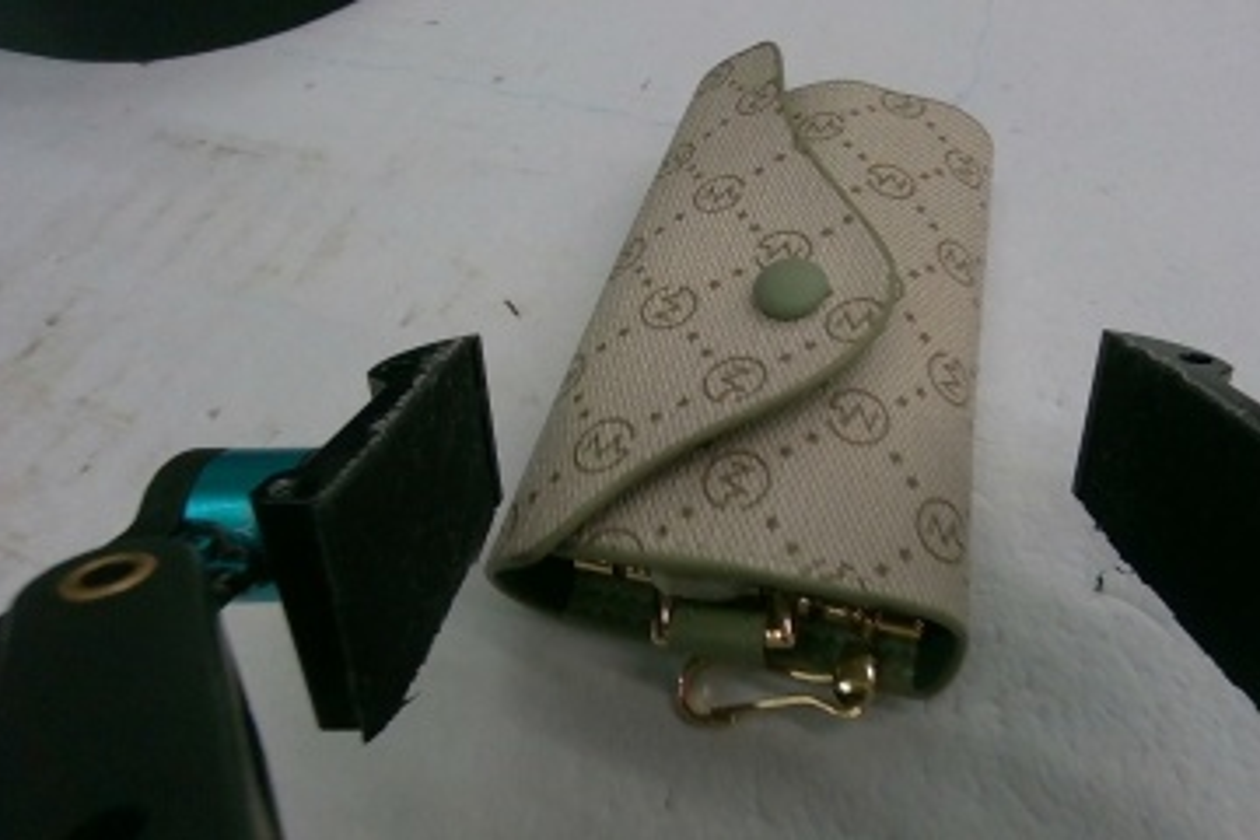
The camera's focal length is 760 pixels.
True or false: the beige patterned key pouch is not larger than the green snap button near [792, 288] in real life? False
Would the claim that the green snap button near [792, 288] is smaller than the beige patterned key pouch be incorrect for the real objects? No
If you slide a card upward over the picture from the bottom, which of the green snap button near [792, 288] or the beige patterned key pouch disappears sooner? The beige patterned key pouch
